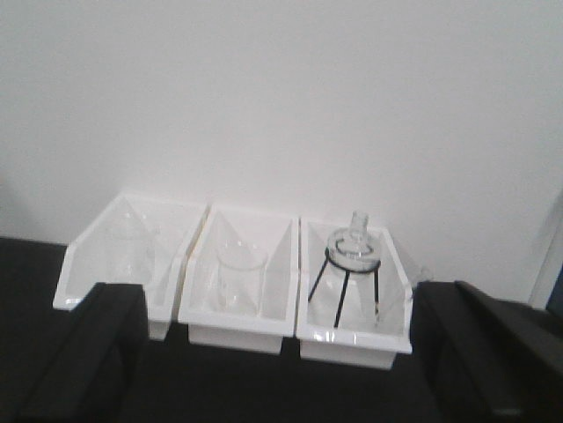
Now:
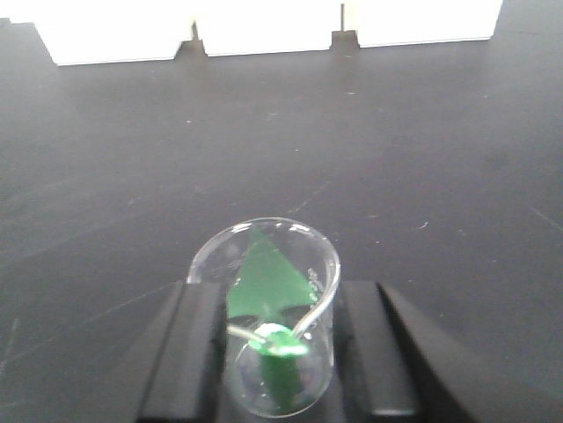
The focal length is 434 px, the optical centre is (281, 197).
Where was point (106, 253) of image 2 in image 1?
out of view
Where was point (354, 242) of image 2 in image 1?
out of view
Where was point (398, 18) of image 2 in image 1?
[327, 343]
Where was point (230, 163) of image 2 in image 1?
out of view
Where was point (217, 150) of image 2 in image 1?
out of view
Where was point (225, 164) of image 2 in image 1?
out of view
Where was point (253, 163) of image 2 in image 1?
out of view
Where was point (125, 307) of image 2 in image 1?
out of view
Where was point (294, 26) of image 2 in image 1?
[255, 334]
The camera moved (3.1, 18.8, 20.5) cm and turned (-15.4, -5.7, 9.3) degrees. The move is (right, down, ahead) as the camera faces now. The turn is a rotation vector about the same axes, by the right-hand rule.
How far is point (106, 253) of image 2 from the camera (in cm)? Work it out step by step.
In image 1: out of view, so can't triangulate
Estimated depth ≈ 23.9 cm
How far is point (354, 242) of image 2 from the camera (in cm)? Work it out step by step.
In image 1: out of view, so can't triangulate
Estimated depth ≈ 22.9 cm
